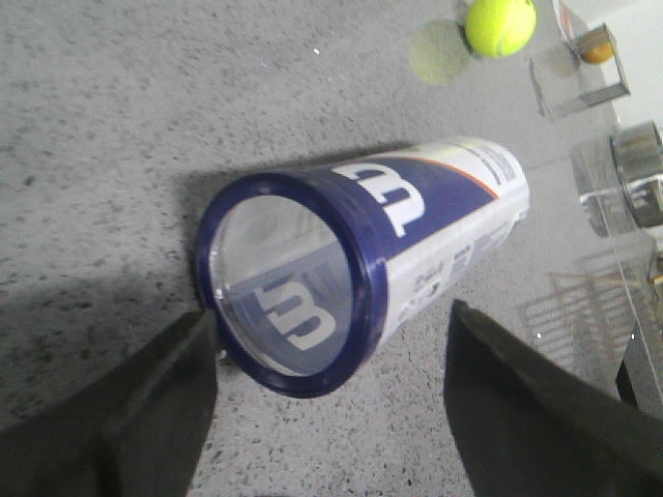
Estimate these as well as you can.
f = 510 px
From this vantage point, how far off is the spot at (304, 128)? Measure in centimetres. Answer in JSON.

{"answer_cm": 26.9}

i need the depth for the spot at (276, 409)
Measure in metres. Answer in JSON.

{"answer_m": 0.208}

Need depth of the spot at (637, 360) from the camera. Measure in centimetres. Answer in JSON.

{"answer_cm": 83.9}

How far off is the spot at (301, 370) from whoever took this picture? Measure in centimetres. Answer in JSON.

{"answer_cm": 17.5}

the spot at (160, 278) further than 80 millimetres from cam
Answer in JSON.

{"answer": true}

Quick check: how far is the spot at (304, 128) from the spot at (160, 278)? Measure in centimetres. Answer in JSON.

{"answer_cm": 12.1}

